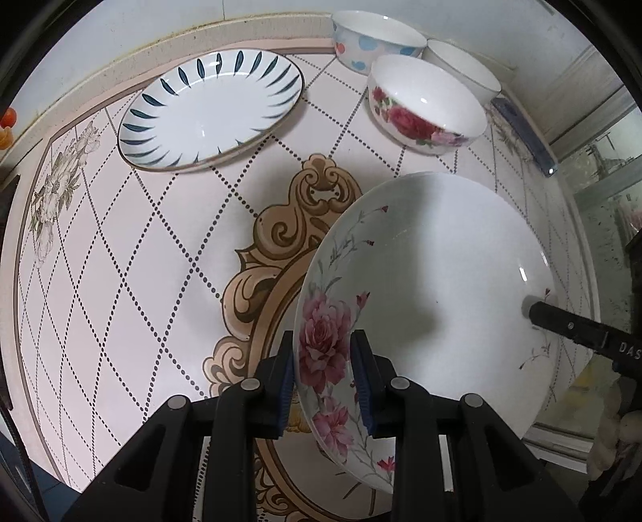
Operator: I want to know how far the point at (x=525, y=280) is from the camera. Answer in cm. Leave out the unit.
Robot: 14.6
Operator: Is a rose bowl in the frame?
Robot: Yes.
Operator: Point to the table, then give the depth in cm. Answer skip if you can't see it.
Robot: (x=120, y=249), 14.9 cm
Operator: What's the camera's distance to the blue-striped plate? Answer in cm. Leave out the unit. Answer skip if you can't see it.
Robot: 18.6
